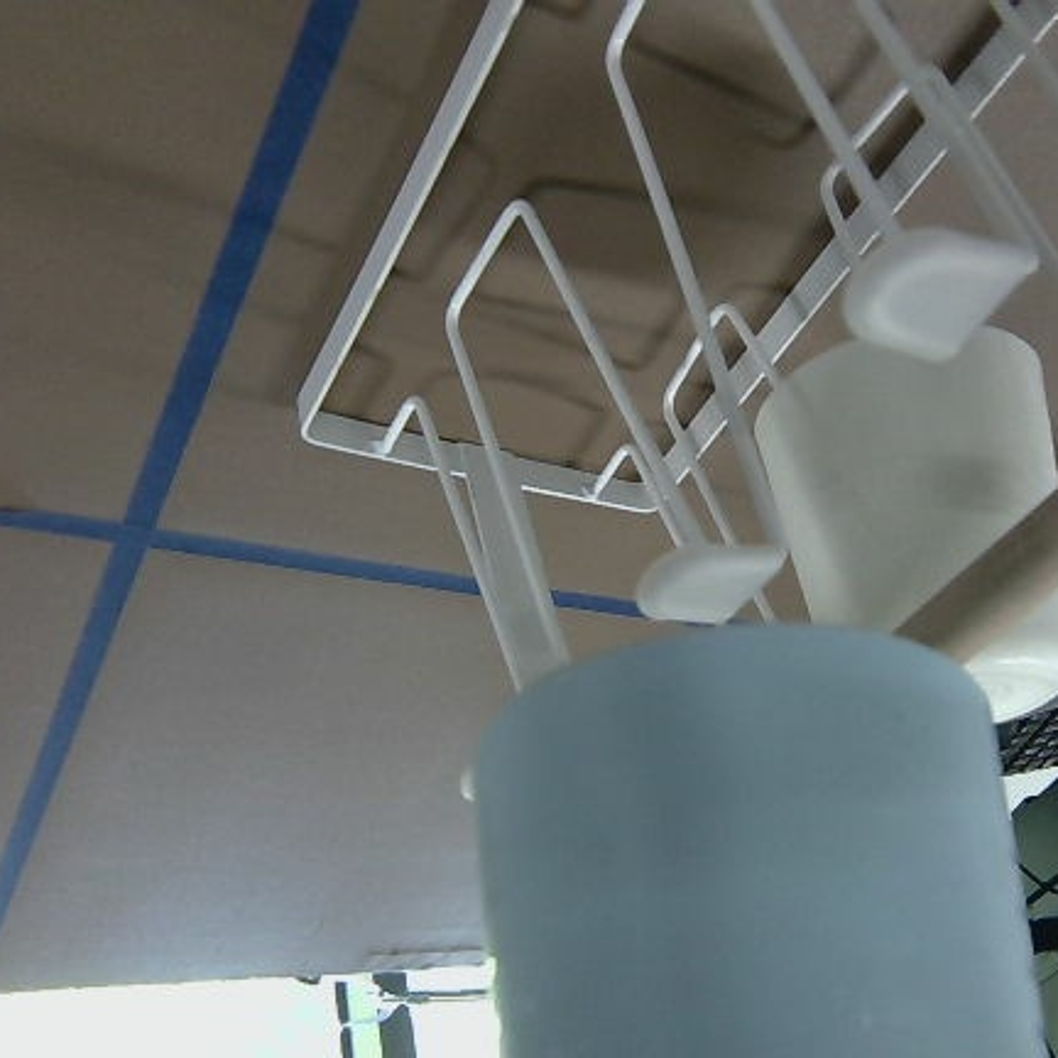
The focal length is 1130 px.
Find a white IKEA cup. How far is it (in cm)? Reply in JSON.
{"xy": [755, 900], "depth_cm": 11.8}
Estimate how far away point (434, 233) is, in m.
0.312
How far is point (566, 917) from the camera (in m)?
0.125
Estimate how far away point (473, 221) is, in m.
0.312
